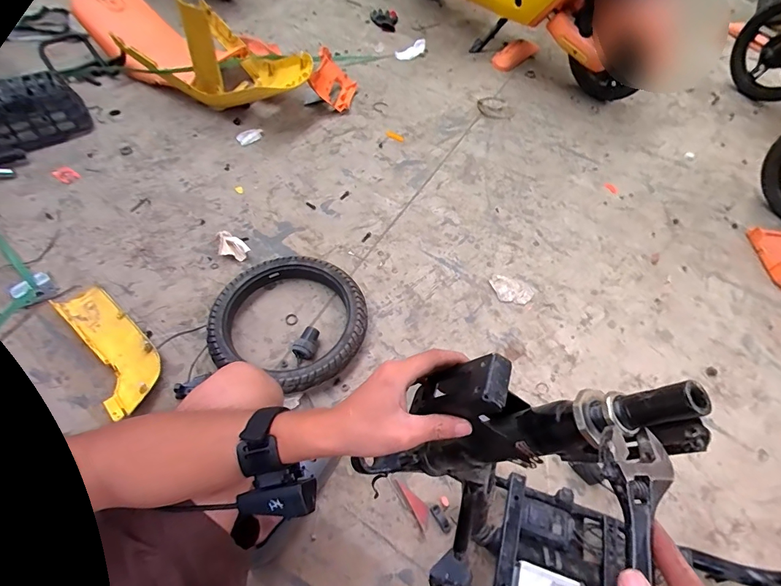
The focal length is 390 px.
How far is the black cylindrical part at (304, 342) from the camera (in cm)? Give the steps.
Endpoints: (308, 326), (308, 360)
True size ~ 8.1 cm
Size in pixels = 360 - 326 = 34 px
Depth = focal length * true size / size in pixels = 390 * 8.1 / 34 = 92.9 cm
